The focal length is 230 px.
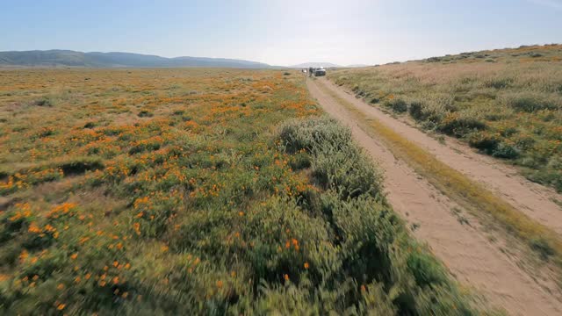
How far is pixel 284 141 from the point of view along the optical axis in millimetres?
10836

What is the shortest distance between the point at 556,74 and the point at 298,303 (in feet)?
103

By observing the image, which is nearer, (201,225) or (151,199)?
(201,225)

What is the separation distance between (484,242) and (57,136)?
18.4 metres

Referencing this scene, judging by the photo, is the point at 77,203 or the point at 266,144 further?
the point at 266,144

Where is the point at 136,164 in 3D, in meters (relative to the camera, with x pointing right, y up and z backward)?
(-5.42, -0.25, -8.60)

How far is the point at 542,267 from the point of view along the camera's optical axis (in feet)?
14.4

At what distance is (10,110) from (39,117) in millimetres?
6428

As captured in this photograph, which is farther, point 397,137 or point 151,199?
point 397,137

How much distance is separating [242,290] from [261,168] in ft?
15.8

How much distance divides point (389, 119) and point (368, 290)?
14.8 metres

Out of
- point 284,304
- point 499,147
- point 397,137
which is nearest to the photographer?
point 284,304

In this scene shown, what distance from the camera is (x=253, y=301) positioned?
3.53m

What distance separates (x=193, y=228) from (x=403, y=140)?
10.7 metres

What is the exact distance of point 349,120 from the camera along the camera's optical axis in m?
16.0

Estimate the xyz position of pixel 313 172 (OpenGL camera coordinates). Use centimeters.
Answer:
(114, -50, -796)

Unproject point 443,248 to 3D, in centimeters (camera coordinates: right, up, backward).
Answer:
(348, -195, -492)

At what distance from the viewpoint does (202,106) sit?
2066cm

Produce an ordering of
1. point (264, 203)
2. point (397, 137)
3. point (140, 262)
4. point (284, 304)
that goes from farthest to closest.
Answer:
point (397, 137) → point (264, 203) → point (140, 262) → point (284, 304)

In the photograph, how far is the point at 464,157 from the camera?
380 inches

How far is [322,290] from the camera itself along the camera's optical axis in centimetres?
360

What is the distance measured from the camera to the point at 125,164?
857 cm

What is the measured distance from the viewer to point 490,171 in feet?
27.3
